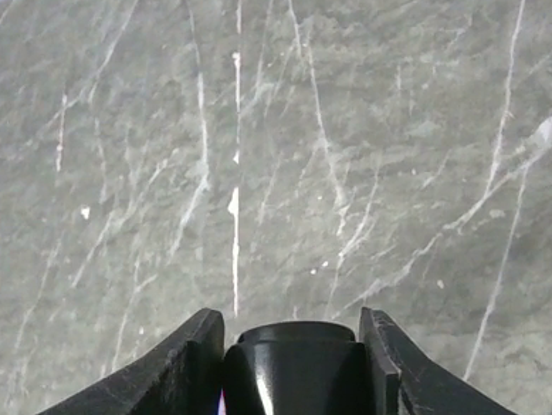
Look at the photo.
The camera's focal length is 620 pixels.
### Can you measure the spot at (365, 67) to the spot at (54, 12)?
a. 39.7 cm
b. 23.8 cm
a.

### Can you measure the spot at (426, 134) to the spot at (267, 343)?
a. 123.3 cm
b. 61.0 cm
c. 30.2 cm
c.

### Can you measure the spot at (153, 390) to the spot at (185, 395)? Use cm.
2.0 cm

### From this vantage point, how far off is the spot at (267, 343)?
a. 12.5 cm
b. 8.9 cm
a.

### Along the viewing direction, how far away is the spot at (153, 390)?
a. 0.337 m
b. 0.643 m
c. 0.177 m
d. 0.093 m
d.

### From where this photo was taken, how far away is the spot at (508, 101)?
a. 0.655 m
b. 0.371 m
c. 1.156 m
b.

